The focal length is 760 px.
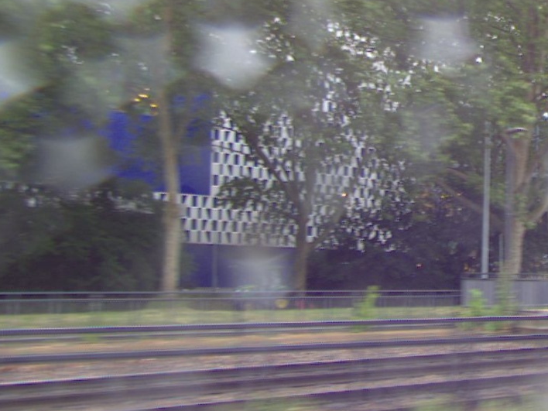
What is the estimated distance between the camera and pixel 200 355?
1342 centimetres

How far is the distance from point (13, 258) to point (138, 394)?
85.5 feet

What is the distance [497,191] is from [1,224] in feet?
66.9

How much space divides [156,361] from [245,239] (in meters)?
42.7

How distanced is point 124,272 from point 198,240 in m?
18.9

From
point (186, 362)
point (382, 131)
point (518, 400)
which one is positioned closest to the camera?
point (518, 400)

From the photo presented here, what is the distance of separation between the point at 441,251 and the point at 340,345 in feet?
113

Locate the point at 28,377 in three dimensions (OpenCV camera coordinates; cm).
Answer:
(-329, 229, 1127)

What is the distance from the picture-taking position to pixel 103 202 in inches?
1447

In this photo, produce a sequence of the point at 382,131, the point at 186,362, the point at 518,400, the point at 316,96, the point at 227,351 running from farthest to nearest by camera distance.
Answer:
1. the point at 316,96
2. the point at 382,131
3. the point at 227,351
4. the point at 186,362
5. the point at 518,400

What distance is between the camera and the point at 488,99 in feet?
84.6

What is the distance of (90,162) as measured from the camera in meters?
42.1

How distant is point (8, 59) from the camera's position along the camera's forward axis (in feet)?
77.0

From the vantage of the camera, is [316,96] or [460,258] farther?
[316,96]

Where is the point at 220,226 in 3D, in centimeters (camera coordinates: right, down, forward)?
(-352, 143, 5513)

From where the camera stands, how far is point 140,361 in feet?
42.8

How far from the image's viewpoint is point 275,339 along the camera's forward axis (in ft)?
47.1

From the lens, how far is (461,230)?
51.9m

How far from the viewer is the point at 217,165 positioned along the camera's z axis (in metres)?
55.5

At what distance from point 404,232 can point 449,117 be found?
19838 millimetres

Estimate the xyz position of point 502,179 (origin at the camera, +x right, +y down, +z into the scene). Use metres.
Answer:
(9.69, -1.11, 31.55)

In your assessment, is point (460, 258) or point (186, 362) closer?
point (186, 362)

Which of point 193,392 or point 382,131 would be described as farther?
point 382,131
